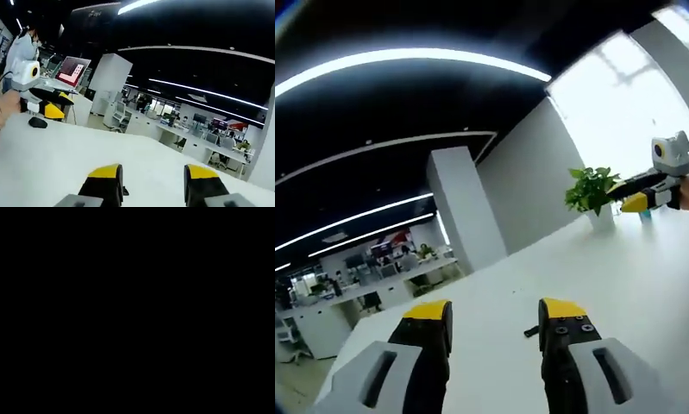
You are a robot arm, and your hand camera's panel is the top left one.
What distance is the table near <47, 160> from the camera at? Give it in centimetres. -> From the viewpoint of this photo, the table near <47, 160> is 30.5 cm away.
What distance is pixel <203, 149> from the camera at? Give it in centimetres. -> From the viewpoint of this photo, pixel <203, 149> is 197.6 cm away.
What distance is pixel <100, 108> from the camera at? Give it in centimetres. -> From the viewpoint of this photo, pixel <100, 108> is 440.2 cm away.
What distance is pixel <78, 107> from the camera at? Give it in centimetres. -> From the viewpoint of this photo, pixel <78, 107> is 212.9 cm away.
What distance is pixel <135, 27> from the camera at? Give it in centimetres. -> From the viewpoint of this photo, pixel <135, 27> is 276.5 cm away.
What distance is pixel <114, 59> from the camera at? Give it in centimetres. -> From the viewpoint of this photo, pixel <114, 59> is 458.2 cm away.
